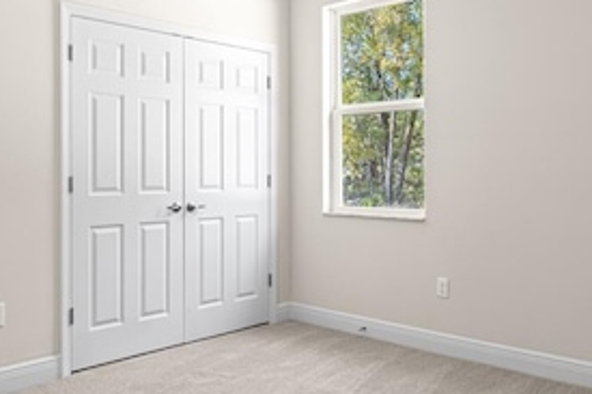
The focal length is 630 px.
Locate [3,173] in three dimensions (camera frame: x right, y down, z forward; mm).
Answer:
(-1570, -135, 3461)

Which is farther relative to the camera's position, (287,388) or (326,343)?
(326,343)

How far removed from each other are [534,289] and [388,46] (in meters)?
1.96

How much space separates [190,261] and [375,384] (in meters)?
1.55

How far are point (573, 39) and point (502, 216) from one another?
1089mm

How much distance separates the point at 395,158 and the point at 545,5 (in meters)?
1.45

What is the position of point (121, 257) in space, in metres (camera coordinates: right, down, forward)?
(-1.08, 0.37, 4.02)

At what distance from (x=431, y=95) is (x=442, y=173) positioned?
52cm

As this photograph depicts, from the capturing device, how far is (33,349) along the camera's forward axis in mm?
3616

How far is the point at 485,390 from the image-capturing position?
3413 mm

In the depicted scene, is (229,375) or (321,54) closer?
(229,375)

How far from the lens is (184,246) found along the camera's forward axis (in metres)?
4.36

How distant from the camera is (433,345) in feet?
13.5

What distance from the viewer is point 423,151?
421 centimetres

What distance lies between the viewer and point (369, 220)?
14.8 ft

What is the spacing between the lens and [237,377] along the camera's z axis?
3.69m

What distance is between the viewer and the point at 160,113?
4193mm

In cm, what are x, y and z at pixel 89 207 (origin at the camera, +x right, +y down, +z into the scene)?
(-123, 6, 385)

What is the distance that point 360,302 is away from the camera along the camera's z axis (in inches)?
180

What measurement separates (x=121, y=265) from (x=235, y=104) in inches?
56.1
